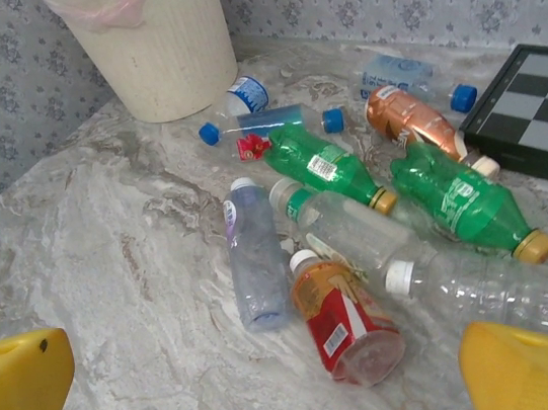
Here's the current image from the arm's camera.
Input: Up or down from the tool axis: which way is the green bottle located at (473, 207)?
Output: Down.
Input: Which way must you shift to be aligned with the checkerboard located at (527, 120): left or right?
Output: Right.
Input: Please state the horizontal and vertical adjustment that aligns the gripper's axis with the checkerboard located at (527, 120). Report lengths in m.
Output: 0.281 m to the right, then 0.034 m down.
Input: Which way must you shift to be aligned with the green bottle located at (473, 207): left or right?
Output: Right.
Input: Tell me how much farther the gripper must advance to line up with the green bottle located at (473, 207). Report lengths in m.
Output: ~0.239 m.
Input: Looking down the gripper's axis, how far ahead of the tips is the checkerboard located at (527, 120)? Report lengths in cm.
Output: ~33.8 cm.
